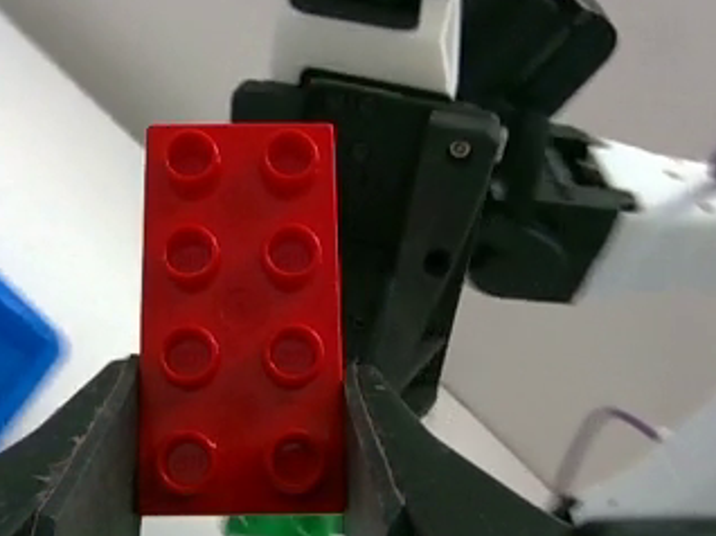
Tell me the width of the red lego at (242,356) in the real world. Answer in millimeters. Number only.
31
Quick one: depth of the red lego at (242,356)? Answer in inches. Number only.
5.4
